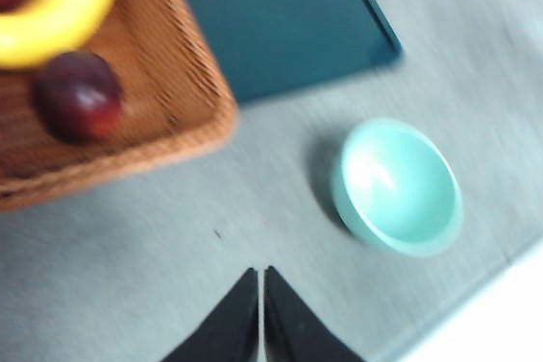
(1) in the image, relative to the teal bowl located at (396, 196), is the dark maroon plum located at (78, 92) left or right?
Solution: left
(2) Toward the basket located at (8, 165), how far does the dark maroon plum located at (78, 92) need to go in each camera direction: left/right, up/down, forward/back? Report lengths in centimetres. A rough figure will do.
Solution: left by 6 cm; down by 5 cm; forward by 2 cm
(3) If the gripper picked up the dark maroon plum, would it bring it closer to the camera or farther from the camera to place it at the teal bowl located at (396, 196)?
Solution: farther
